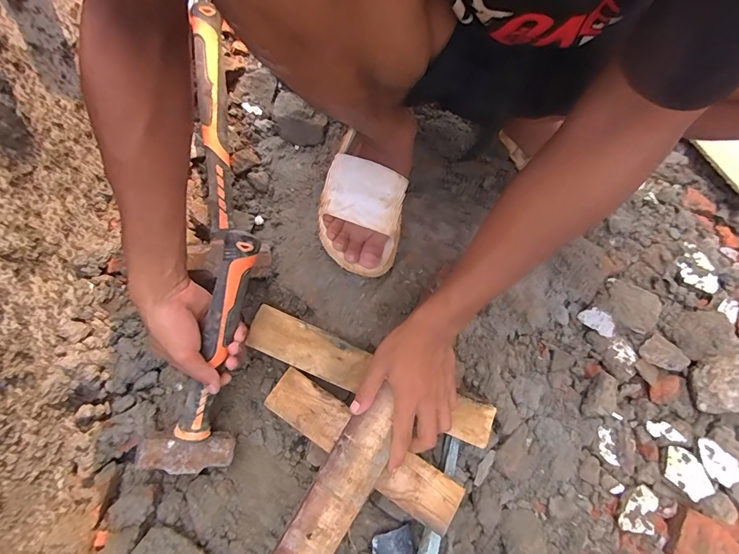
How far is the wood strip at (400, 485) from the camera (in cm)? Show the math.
Opposite edges: (273, 387), (454, 514)
Real size parallel to the image plane: about 26.1 cm
Apparent size = sqrt((454 - 273)^2 + (514 - 387)^2) = 221 px
Focal length: about 390 px
Distance = focal length * real size / apparent size = 390 * 26.1 / 221 = 46.1 cm
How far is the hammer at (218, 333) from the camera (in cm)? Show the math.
Opposite edges: (252, 234), (144, 470)
Real size parallel to the image plane: about 28.9 cm
Apparent size = sqrt((252 - 144)^2 + (470 - 234)^2) = 260 px
Distance = focal length * real size / apparent size = 390 * 28.9 / 260 = 43.4 cm
